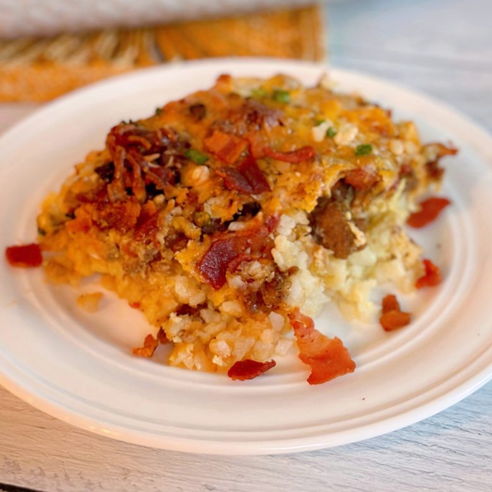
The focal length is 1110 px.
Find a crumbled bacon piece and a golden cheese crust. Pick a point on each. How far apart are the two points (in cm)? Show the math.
Crumbled bacon piece: pixel (141, 161), depth ~ 31.4 cm
Golden cheese crust: pixel (245, 214), depth ~ 30.8 cm
Offset in the image plane ~ 3.3 cm
Depth offset = 31.4 - 30.8 = 0.6 cm
Distance = sqrt(offset in the image plane**2 + depth offset**2) = sqrt(3.3**2 + 0.6**2) = 3.4 cm
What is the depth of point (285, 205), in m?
0.31
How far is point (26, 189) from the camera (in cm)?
35.0
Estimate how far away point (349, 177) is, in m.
0.32
